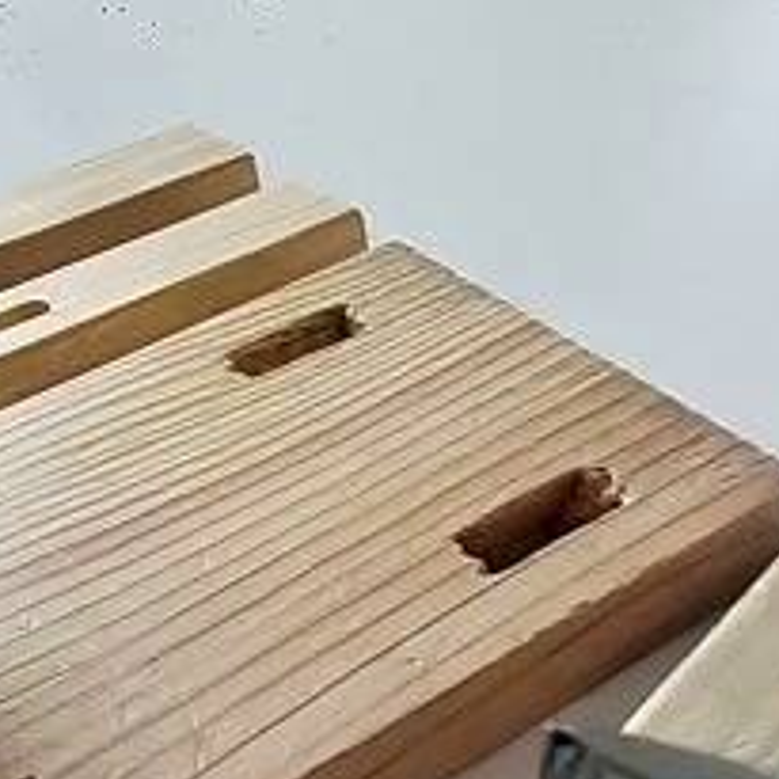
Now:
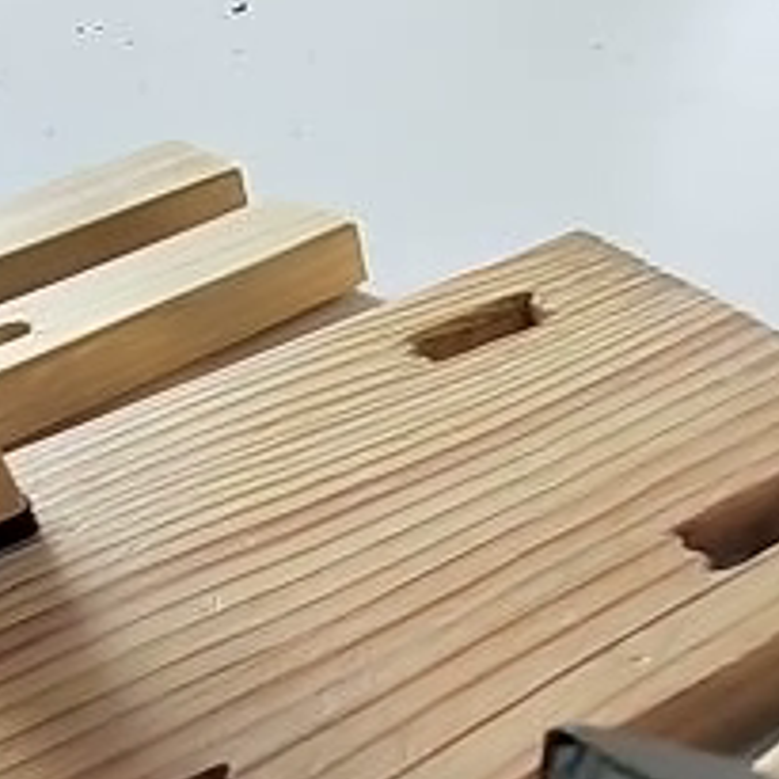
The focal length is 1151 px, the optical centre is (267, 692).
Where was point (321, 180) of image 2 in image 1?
[331, 168]
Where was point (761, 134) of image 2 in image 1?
[764, 124]
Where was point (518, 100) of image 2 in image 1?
[529, 87]
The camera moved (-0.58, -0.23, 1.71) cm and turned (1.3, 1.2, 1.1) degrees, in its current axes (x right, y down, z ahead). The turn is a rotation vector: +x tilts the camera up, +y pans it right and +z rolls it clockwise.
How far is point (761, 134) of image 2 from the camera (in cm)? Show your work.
In image 1: (764, 124)
Lens distortion: small
Without the rotation = (764, 124) rotated by (-1.3, -1.2, -1.1) degrees = (720, 152)
Shift in x = 720 − 761 = -41 px
Pixels from centre = 720 − 267 = 453 px
Depth = (focal length × move right − pixels from centre × move ahead) / shift = (1151 × (-0.58) − 453 × 1.71) / (-41) = (-667.58 − 774.63) / (-41) = -1442.21 / (-41) = 35.2 cm
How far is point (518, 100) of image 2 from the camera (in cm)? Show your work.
In image 1: (529, 87)
Lens distortion: small
Without the rotation = (529, 87) rotated by (-1.3, -1.2, -1.1) degrees = (490, 118)
Shift in x = 490 − 518 = -28 px
Pixels from centre = 490 − 267 = 223 px
Depth = (focal length × move right − pixels from centre × move ahead) / shift = (1151 × (-0.58) − 223 × 1.71) / (-28) = (-667.58 − 381.33) / (-28) = -1048.91 / (-28) = 37.5 cm
